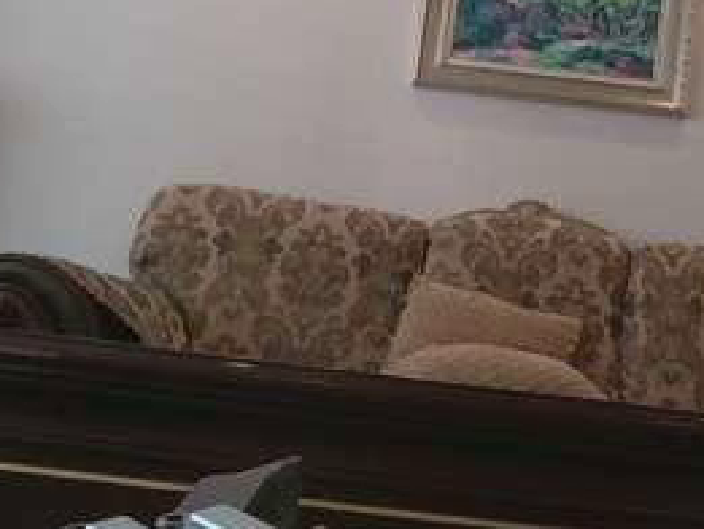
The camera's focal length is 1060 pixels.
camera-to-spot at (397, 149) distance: 10.4 feet
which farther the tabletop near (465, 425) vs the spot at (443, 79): The spot at (443, 79)
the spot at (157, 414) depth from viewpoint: 2.9 feet
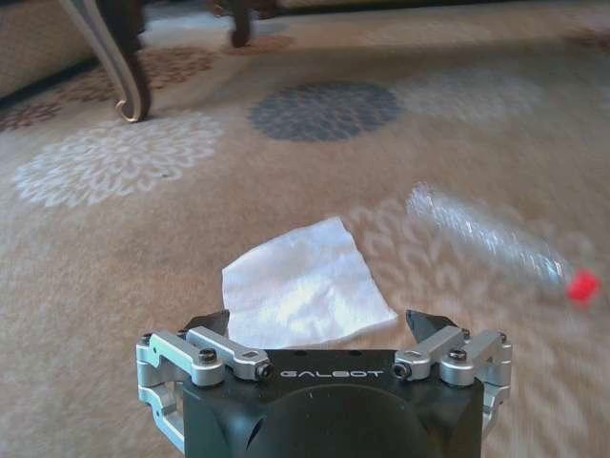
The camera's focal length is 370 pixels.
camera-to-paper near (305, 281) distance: 1.6 feet
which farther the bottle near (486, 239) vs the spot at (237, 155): The spot at (237, 155)
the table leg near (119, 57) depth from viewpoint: 2.9 feet
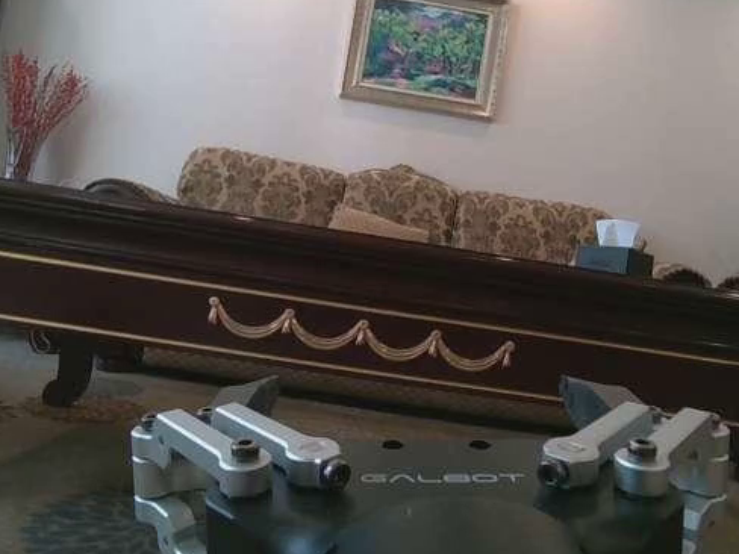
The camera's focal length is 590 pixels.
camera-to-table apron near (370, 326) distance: 2.9 feet
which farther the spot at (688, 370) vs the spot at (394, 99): The spot at (394, 99)
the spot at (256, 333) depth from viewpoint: 2.9 feet
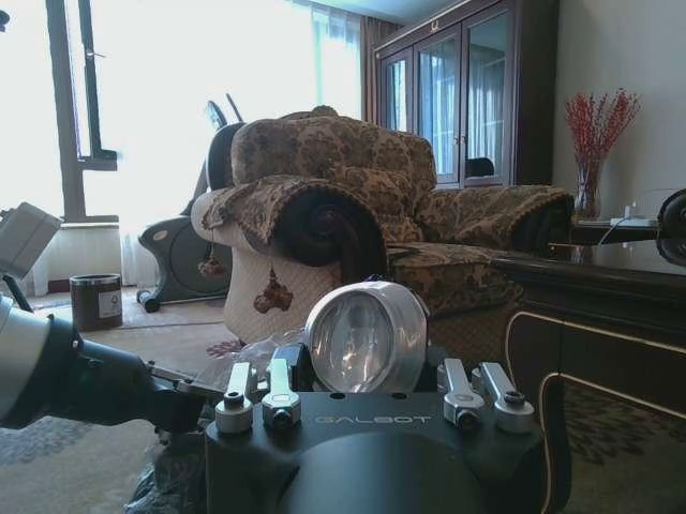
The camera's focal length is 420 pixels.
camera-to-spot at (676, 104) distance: 7.7 feet
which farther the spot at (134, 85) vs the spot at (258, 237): The spot at (134, 85)
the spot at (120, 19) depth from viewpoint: 10.4 feet
